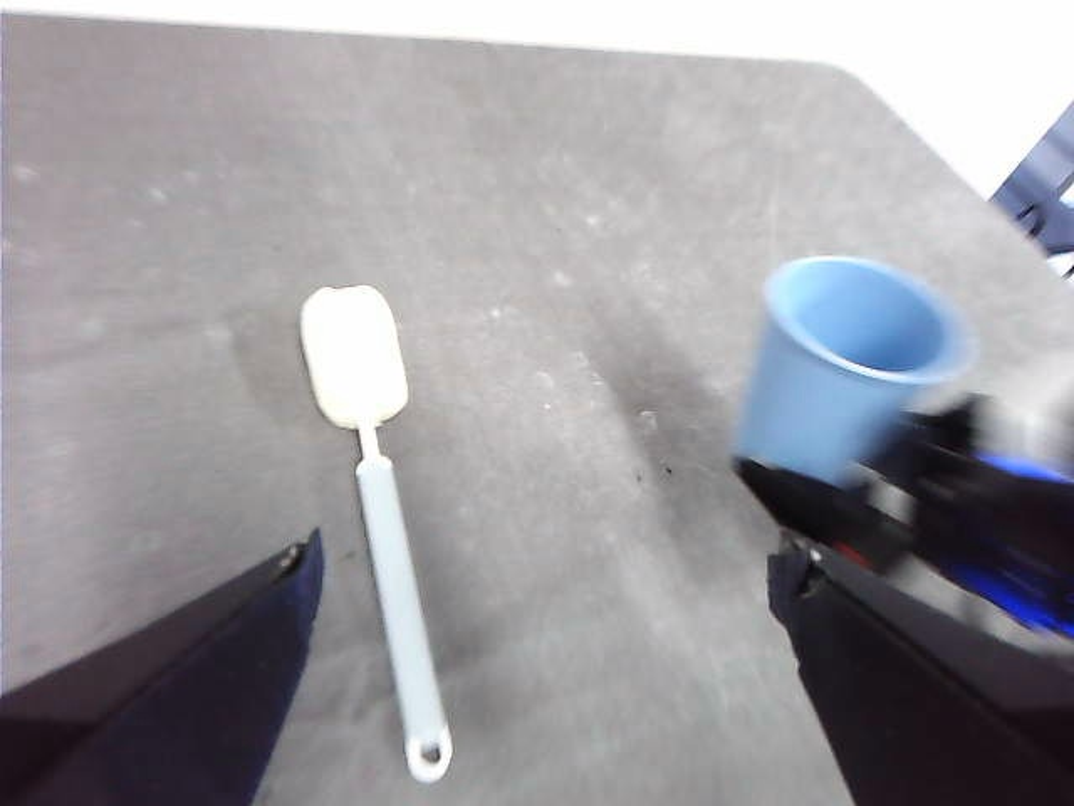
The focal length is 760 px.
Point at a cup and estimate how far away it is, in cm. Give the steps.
Position in the image: (860, 336)
Opposite edges: (836, 485), (879, 264)
Size in the image = √((879 - 836)² + (485 - 264)²) = 225 px
Physical size ≈ 11.2 cm
Depth = focal length × physical size / size in the image = 760 × 11.2 / 225 = 37.8 cm
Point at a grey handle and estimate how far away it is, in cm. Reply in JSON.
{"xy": [427, 734], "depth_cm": 35.5}
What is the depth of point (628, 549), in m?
0.463
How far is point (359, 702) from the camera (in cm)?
36.4
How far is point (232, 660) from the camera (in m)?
0.099
